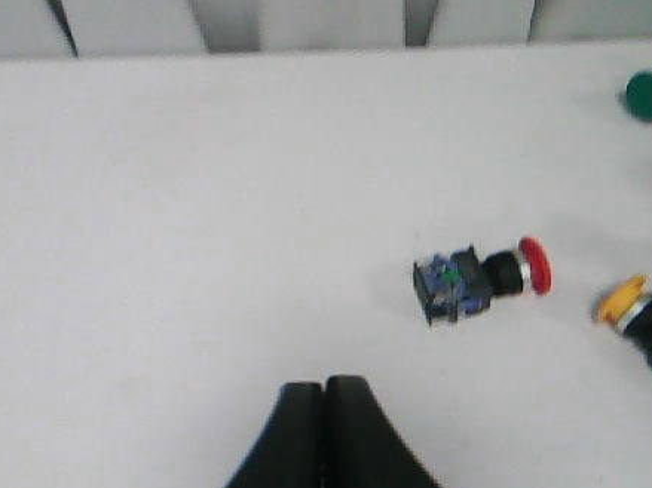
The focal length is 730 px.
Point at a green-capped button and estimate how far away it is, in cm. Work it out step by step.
Pixel: (649, 91)
Edges: (649, 71), (649, 120)
Apparent span = 120 - 71 = 49 px
Real span ≈ 3.5 cm
Distance = focal length * real span / apparent span = 730 * 3.5 / 49 = 52.1 cm
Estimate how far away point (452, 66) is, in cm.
56.8
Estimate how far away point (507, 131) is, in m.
0.52
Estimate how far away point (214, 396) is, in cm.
39.5
